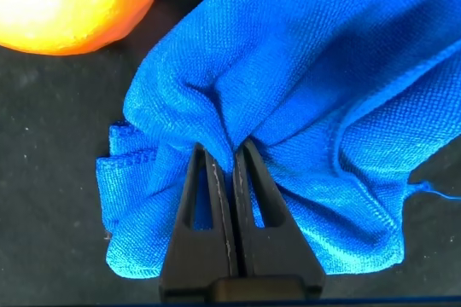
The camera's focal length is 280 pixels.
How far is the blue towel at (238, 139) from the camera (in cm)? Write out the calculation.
Actual span ~ 12.9 cm
Edge pixels: (110, 139), (452, 139)
Apparent span = 452 - 110 = 342 px
Depth = focal length * actual span / apparent span = 280 * 12.9 / 342 = 10.6 cm
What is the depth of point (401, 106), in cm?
9.0
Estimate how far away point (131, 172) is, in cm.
12.2
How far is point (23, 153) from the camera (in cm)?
13.5
